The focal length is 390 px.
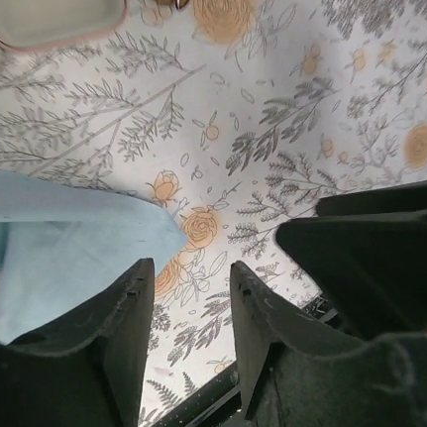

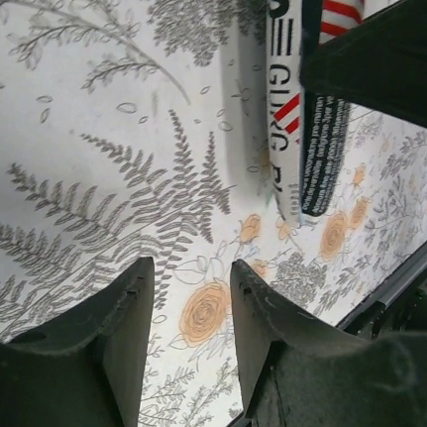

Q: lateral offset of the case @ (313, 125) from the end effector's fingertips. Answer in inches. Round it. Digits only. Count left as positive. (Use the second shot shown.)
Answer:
-2
